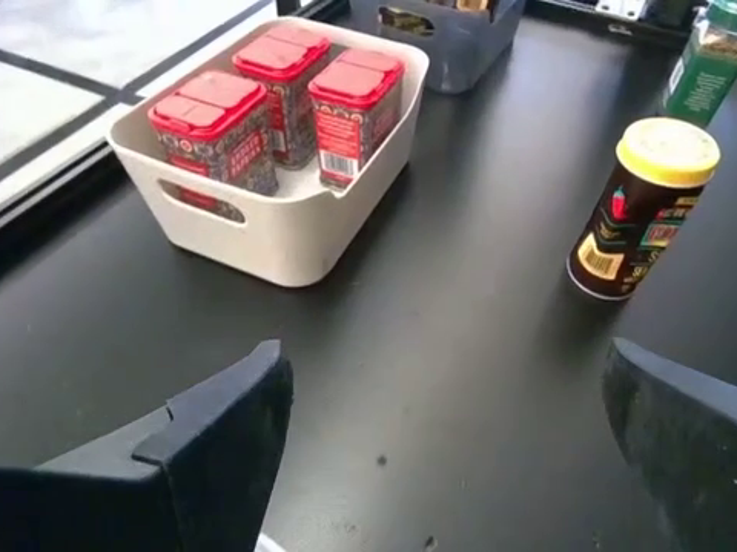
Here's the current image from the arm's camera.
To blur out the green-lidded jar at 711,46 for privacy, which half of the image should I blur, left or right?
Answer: right
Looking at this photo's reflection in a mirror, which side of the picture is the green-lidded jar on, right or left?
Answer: left
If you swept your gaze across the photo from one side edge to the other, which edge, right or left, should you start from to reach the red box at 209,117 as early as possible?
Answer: left
